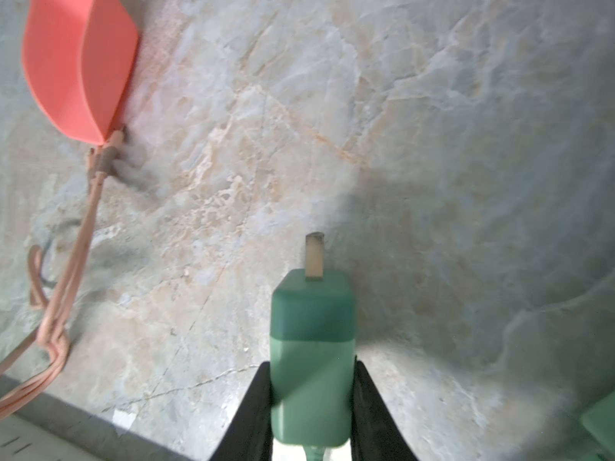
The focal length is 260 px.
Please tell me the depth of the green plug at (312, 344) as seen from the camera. Roughly 7.3 centimeters
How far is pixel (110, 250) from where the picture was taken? Roughly 16.7 centimeters
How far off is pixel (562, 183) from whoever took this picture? Roughly 9.2 centimeters
